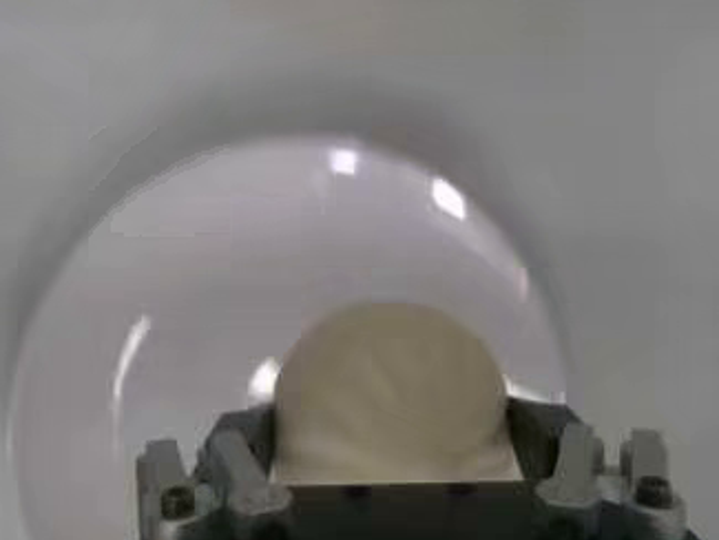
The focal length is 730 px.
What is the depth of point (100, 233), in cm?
39.0
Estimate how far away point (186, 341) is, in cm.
41.6
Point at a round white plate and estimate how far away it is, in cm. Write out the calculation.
Position in the image: (290, 229)
Opposite edges: (18, 489), (483, 214)
Apparent span = √((483 - 18)² + (489 - 214)²) = 540 px
Actual span ≈ 29.5 cm
Distance = focal length · actual span / apparent span = 730 · 29.5 / 540 = 39.9 cm
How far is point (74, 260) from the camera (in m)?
0.385
